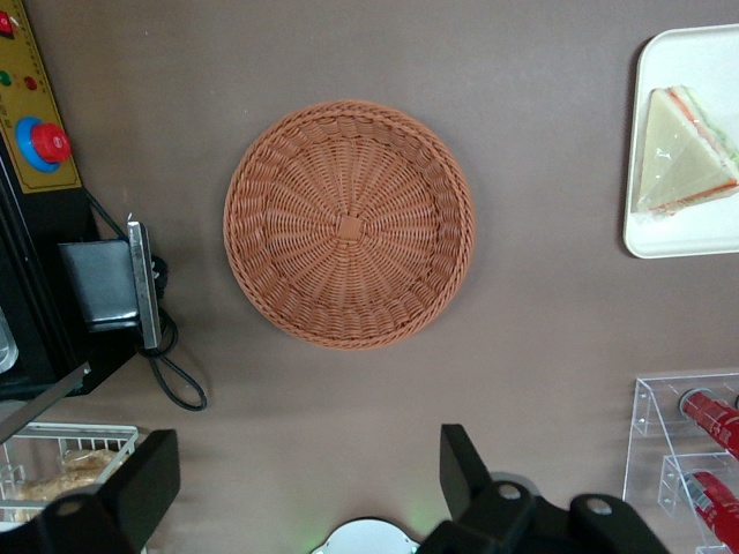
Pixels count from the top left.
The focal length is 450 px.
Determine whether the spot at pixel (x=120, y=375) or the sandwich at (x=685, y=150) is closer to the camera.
sandwich at (x=685, y=150)
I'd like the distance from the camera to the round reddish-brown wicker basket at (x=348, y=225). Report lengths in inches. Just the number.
22.3
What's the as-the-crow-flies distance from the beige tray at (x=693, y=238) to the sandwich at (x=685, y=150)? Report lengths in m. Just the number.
0.121
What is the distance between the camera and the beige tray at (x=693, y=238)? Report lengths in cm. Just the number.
57.8
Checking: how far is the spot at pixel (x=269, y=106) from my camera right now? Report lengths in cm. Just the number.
54.0
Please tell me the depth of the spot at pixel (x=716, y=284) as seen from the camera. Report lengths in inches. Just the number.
23.5
